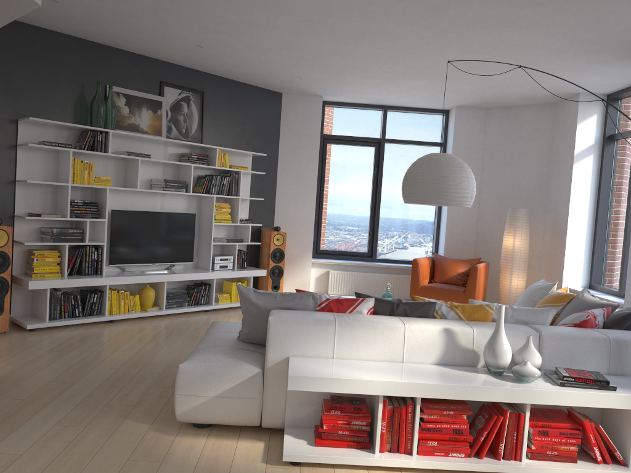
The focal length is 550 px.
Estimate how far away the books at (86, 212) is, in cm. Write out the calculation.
Edge pixels: (69, 211), (99, 212)
True size ≈ 30.8 cm
Size in the image = √((99 - 69)² + (212 - 211)²) = 30 px
Distance = focal length · true size / size in the image = 550 · 30.8 / 30 = 564.7 cm
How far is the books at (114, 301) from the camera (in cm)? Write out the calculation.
Edge pixels: (113, 289), (114, 315)
True size ≈ 28.5 cm
Size in the image = √((114 - 113)² + (315 - 289)²) = 26 px
Distance = focal length · true size / size in the image = 550 · 28.5 / 26 = 602.9 cm
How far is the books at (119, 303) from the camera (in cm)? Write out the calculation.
Edge pixels: (120, 290), (120, 313)
True size ≈ 26.4 cm
Size in the image = 313 - 290 = 23 px
Distance = focal length · true size / size in the image = 550 · 26.4 / 23 = 631.3 cm
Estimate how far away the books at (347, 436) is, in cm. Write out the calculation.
Edge pixels: (319, 433), (369, 441)
True size ≈ 28.7 cm
Size in the image = √((369 - 319)² + (441 - 433)²) = 51 px
Distance = focal length · true size / size in the image = 550 · 28.7 / 51 = 309.5 cm
